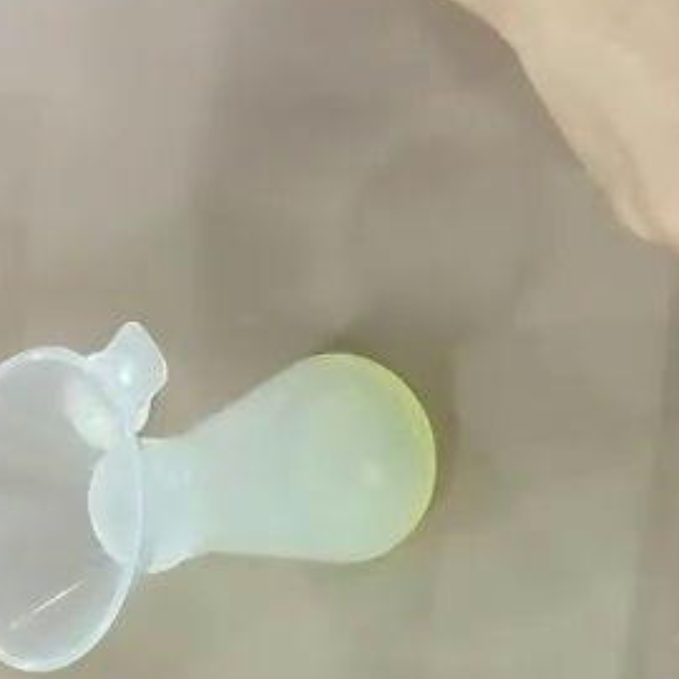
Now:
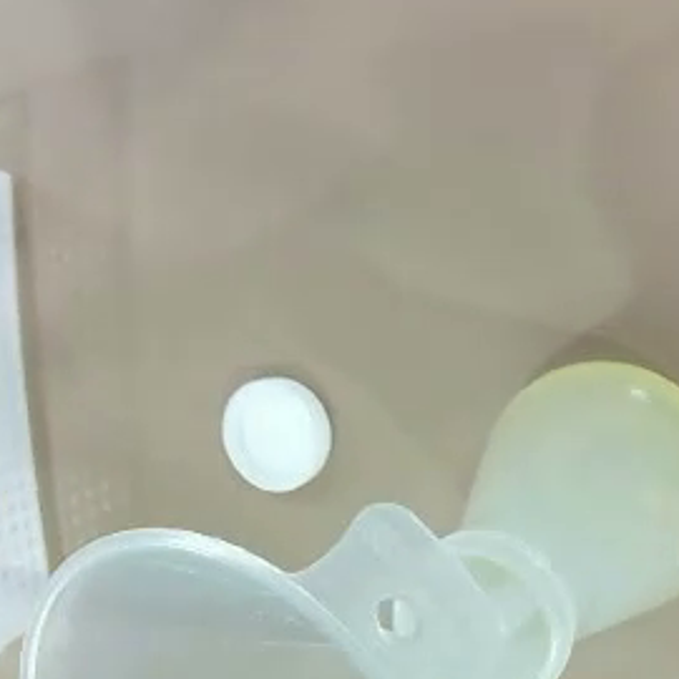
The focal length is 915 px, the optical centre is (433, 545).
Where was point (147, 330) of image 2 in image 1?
[32, 309]
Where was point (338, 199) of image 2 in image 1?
[175, 217]
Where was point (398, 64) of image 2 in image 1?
[230, 113]
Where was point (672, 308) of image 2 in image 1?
[405, 318]
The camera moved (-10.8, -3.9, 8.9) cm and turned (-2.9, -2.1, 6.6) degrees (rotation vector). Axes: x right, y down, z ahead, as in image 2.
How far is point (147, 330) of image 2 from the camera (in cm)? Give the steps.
Match in image 1: (32, 309)
Lens distortion: too large to triangulate
Depth ≈ 45.0 cm
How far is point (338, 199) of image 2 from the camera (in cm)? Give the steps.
Match in image 1: (175, 217)
Lens distortion: too large to triangulate
Depth ≈ 38.9 cm
